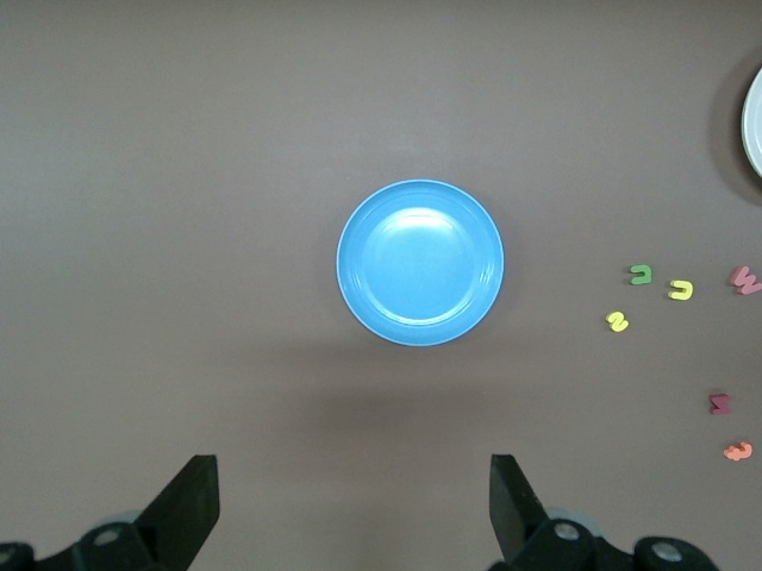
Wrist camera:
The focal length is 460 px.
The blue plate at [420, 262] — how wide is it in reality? About 19.6 cm
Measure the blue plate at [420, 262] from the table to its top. About 1.9 cm
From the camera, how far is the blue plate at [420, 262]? About 56.4 cm
